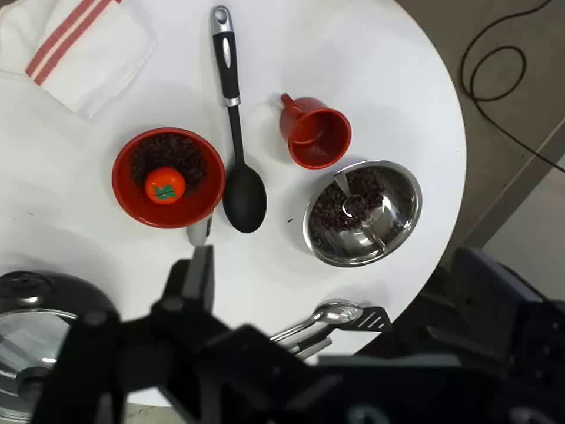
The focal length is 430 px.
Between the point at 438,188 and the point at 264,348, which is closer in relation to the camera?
the point at 264,348

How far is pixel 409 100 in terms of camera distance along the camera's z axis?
70.3 centimetres

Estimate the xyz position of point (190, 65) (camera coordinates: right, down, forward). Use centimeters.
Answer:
(-13.1, -20.8, 60.5)

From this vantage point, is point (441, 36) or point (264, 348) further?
point (441, 36)

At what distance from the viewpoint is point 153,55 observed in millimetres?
587

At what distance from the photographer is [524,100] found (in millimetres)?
1763

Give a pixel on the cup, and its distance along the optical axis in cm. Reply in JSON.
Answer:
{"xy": [310, 132], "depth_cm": 65.8}

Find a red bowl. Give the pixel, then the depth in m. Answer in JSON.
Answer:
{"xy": [170, 208], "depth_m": 0.662}

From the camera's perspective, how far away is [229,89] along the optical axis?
0.61m

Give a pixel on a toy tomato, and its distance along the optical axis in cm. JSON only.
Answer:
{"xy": [165, 185], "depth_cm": 63.5}

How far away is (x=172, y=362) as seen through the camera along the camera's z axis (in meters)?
0.11

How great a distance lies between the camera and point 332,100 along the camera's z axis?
676 millimetres

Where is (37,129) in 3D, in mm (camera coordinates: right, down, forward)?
(-354, -119, 601)

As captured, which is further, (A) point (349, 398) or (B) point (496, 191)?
(B) point (496, 191)

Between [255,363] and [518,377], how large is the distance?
53mm

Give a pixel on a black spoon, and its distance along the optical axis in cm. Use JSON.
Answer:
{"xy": [245, 198], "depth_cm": 69.0}

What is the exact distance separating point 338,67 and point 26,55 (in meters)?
0.43

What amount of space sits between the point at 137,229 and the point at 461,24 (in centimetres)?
139.4

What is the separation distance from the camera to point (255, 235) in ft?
2.51

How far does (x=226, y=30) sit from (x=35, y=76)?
0.26m

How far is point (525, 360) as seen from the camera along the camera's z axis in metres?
0.10
